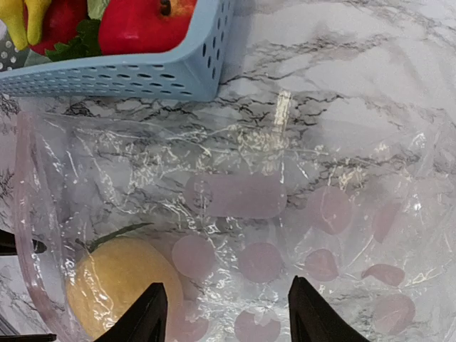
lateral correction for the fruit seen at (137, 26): Left
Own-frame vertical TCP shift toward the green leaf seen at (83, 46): Up
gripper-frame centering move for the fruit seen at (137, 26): Left: 4.9 cm and up: 10.7 cm
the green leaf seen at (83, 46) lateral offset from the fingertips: Left: 11.6 cm
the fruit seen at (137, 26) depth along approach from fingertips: 7.4 cm
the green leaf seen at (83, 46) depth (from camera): 16.2 cm
